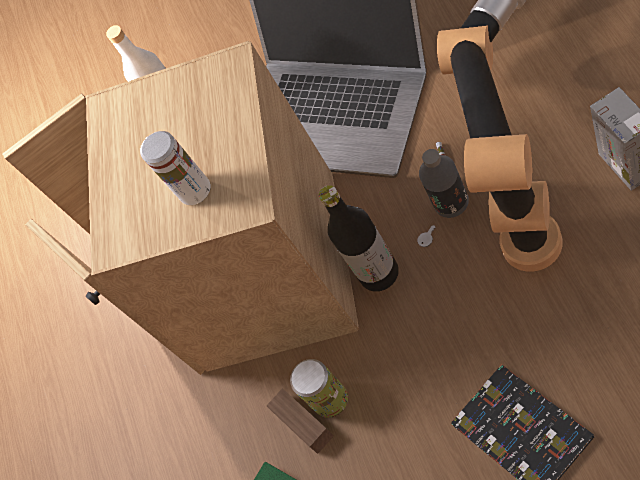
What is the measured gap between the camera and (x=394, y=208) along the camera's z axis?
1.969 meters

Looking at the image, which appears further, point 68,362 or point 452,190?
point 68,362

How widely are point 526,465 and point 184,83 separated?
81.9 cm

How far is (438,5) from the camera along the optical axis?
2.152 metres

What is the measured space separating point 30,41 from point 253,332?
1.088 meters

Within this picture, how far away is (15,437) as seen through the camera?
2.010 meters

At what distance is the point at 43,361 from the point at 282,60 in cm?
78.1

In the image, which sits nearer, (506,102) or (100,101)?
(100,101)

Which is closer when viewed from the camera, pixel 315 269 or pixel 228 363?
pixel 315 269

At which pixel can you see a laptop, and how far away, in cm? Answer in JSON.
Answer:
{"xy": [348, 75], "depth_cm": 213.0}

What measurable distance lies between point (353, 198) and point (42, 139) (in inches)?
23.27

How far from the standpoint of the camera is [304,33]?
2120mm

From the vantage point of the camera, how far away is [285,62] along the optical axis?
2.192 metres

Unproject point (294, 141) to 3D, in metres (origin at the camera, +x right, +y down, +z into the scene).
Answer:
(-0.044, -0.169, 1.797)

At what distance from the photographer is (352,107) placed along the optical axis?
2089mm

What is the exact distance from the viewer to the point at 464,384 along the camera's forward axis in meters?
1.770

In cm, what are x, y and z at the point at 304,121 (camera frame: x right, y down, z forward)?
(-3.1, -23.9, 211.2)

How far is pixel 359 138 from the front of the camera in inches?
80.75

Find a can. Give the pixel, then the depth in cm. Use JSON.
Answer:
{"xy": [175, 167], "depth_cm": 148.8}
